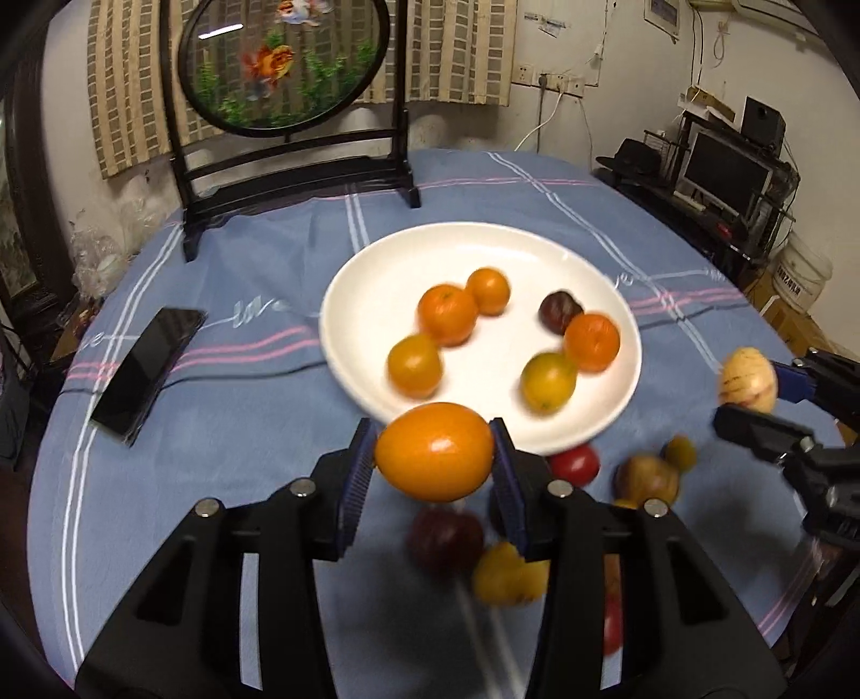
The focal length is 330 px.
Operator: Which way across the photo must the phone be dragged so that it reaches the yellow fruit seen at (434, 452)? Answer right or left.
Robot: right
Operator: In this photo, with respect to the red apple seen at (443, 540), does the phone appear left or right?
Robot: left
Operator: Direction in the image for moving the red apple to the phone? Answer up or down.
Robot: up
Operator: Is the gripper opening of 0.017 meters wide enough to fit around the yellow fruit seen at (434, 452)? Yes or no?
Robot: no
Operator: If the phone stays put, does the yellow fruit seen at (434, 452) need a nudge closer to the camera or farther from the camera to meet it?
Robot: farther
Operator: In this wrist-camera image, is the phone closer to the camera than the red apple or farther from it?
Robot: farther
